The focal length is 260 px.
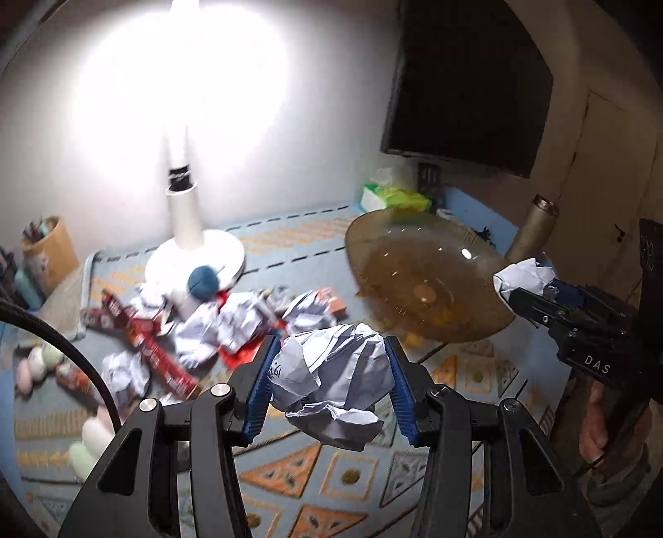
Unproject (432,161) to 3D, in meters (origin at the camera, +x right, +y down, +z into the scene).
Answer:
(0.265, -0.294, 0.567)

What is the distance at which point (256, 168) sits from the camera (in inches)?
16.06

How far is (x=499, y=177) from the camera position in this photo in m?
0.829

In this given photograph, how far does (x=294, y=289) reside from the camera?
0.348m

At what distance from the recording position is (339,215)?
521mm

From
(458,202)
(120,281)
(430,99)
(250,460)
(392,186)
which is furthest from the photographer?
(458,202)

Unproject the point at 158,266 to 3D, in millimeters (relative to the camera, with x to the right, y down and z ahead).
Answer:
(-252, -14, 318)

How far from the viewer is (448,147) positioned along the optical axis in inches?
18.13

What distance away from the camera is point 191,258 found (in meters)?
0.342

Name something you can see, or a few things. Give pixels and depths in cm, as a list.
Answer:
- crumpled white paper ball (335, 381): 8.9 cm
- blue ball (202, 281): 24.5 cm

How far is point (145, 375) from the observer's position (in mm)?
197

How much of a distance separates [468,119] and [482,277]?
366 millimetres

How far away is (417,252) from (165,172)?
17.67 inches

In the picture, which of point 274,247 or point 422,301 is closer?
point 422,301

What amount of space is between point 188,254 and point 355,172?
0.378m

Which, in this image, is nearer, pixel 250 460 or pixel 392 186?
pixel 250 460

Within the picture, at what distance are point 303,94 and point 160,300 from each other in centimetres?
38.7

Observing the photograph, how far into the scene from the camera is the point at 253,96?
317mm
